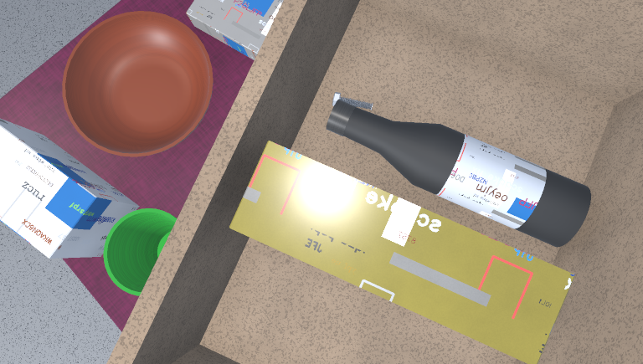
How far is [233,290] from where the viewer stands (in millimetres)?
440

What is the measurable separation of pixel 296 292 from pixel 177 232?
0.184 metres

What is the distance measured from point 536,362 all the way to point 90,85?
448 millimetres

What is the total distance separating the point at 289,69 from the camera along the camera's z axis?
1.081ft

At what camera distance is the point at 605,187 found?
0.398 meters

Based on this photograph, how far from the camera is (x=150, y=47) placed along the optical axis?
1.548 feet

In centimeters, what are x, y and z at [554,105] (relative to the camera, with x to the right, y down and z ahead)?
(22.9, -7.5, 45.4)

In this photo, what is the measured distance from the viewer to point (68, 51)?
0.484 m

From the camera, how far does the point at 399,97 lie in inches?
18.15

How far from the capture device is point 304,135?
0.459 meters

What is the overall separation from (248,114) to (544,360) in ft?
1.003

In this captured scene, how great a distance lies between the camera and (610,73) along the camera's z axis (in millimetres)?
406

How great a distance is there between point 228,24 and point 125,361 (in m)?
0.313

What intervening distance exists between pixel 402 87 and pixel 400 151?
0.296 ft

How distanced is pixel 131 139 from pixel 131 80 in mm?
63

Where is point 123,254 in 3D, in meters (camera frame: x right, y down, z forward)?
(-0.166, 0.061, 0.394)

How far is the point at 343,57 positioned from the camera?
0.469m

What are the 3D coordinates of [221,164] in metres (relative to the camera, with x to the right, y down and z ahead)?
(-0.061, -0.011, 0.287)
